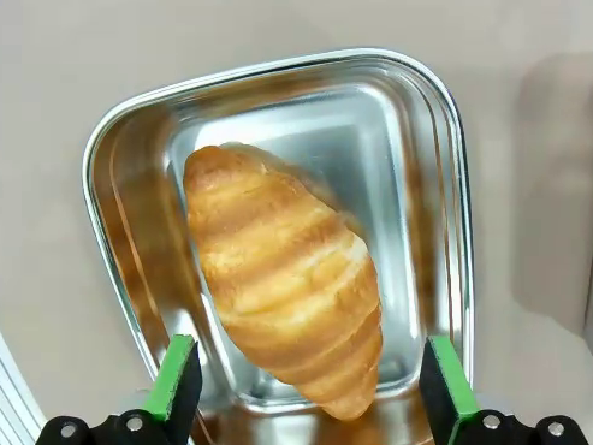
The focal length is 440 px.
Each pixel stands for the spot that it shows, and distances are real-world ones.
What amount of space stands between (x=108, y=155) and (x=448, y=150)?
0.118 meters

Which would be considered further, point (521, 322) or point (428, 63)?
point (521, 322)

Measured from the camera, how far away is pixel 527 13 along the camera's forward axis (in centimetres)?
16.2

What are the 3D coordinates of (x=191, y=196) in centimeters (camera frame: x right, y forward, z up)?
(-4.1, 16.7, 1.0)

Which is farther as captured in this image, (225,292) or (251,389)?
(251,389)

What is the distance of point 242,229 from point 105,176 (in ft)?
0.177

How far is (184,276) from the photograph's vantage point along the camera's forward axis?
0.657 feet

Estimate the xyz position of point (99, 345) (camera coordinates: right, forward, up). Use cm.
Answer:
(-11.5, 22.9, -7.1)

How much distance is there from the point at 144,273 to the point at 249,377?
0.090 metres

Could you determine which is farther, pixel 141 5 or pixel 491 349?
pixel 491 349

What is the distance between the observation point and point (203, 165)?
16.5 cm

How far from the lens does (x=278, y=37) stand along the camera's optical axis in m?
0.174

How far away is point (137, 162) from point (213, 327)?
0.092 m

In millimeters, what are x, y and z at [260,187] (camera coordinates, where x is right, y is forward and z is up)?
(-13, 161, 13)

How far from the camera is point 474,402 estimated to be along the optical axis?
0.098 metres

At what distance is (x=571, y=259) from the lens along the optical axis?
19.9 centimetres

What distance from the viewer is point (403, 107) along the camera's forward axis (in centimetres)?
17.5

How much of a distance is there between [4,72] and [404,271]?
227 mm

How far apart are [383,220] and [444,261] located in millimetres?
37

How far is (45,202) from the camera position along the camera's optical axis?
0.203 metres

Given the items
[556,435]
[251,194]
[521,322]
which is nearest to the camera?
[556,435]

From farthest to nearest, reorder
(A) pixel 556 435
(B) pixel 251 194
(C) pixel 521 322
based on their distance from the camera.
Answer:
1. (C) pixel 521 322
2. (B) pixel 251 194
3. (A) pixel 556 435

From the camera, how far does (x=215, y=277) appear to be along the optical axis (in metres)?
0.163
